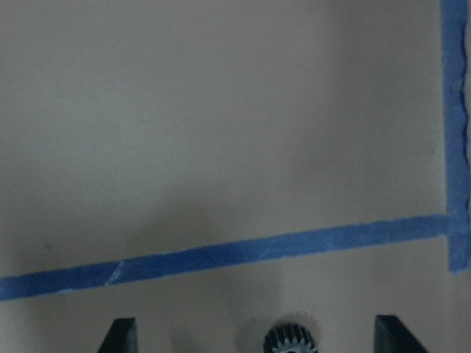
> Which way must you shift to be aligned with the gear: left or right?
right
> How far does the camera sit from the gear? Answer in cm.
about 17.3 cm
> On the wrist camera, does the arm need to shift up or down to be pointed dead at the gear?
down
